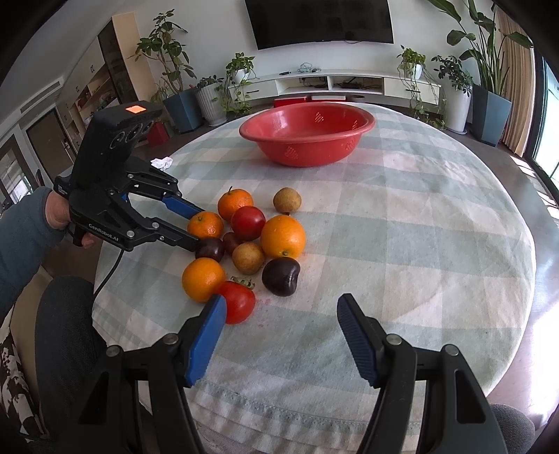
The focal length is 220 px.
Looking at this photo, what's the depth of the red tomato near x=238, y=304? Maybe 14.1 centimetres.
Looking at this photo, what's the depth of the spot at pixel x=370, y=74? Maybe 125.4 centimetres.
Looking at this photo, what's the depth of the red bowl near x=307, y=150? Maybe 22.4 centimetres.
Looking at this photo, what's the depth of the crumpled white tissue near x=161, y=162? Maybe 35.8 centimetres.
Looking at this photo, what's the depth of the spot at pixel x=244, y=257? Maybe 16.9 centimetres.
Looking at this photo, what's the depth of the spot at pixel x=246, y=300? Maybe 14.4 centimetres.
